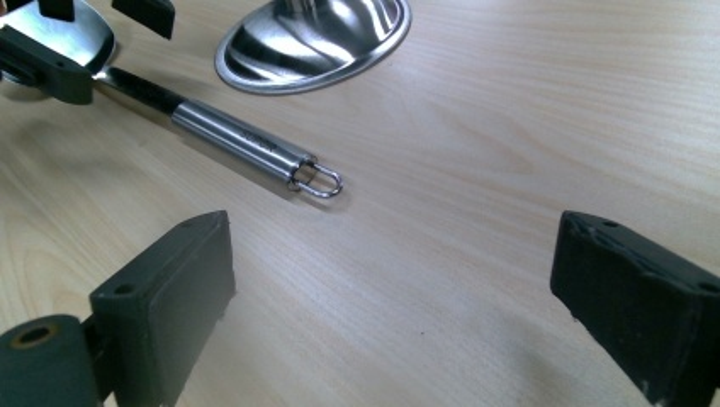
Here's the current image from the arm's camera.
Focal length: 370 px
- camera-to-spot at (335, 387) distance: 12 cm
- the spot at (87, 294) distance to camera: 17 cm
- depth to the spot at (535, 100): 19 cm
- the spot at (478, 46) depth (from camera): 22 cm
- the spot at (39, 241) observed depth: 20 cm
- the spot at (598, 51) depth (from camera): 20 cm
- the spot at (326, 72) z-depth: 23 cm
